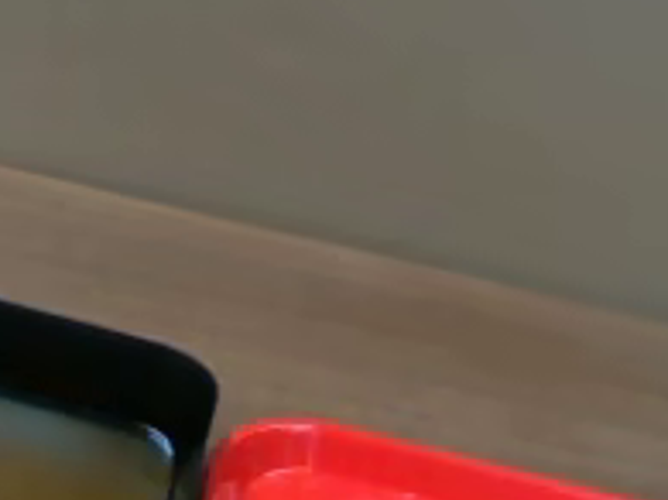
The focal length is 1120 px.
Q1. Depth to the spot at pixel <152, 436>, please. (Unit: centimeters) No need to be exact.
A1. about 40 cm

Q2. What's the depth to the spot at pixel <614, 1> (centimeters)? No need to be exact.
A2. about 59 cm

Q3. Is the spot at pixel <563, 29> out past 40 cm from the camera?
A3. yes

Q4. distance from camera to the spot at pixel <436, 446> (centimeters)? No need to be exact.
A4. about 47 cm

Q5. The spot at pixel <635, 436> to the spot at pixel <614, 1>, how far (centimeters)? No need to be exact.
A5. about 22 cm

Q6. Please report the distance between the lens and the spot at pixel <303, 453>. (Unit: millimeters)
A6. about 420 mm

